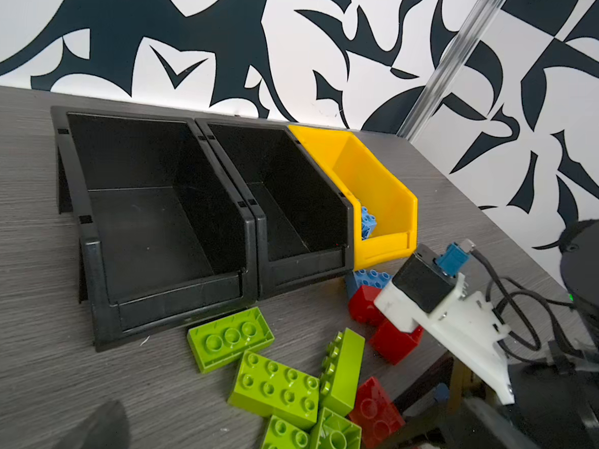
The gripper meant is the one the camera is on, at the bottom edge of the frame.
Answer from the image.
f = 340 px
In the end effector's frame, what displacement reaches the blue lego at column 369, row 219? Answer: 0.110 m right; 0.095 m down; 0.327 m forward
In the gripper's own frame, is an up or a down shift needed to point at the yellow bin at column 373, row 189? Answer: Down
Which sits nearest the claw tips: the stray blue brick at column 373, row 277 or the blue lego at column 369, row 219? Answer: The stray blue brick
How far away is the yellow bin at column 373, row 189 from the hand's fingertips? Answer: 0.400 m
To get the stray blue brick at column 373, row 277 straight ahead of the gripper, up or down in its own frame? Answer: Down
